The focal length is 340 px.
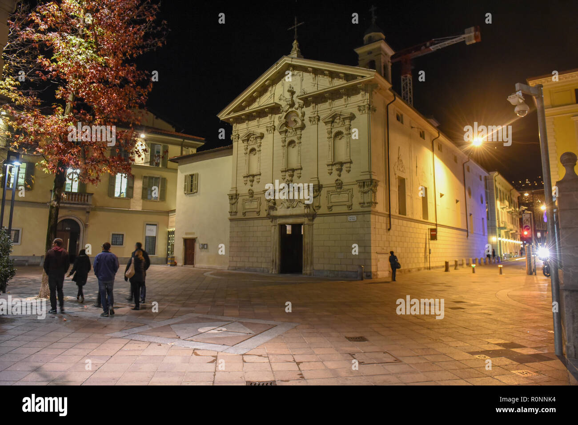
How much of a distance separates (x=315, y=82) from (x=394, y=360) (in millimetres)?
20489

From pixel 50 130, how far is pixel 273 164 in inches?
573

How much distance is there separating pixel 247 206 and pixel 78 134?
14.0 metres

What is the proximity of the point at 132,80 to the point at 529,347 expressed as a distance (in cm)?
1304

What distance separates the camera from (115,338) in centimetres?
645

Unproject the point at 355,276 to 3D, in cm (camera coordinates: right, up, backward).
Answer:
(375, -361, -1927)

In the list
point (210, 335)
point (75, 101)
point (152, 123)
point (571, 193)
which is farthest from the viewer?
point (152, 123)

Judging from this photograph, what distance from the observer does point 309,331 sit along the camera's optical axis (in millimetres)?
7172

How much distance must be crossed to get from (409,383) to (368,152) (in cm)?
1683

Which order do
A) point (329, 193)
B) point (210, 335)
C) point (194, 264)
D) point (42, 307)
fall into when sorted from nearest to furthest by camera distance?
point (210, 335) < point (42, 307) < point (329, 193) < point (194, 264)

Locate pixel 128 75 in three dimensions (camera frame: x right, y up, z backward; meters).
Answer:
(-5.40, 4.63, -11.52)

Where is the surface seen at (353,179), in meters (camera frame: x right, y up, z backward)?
(3.84, 1.95, -20.27)

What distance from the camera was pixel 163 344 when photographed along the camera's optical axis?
20.0ft

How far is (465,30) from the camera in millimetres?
47812

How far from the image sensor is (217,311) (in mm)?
9438

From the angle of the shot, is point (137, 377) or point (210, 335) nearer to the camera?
point (137, 377)

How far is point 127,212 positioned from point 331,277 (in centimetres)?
2101

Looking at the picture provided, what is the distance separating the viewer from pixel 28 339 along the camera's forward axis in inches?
249

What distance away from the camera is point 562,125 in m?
22.1

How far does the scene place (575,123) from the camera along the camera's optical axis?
855 inches

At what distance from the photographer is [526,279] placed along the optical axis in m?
19.5

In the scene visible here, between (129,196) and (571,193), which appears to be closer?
(571,193)

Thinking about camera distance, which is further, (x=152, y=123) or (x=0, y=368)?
(x=152, y=123)
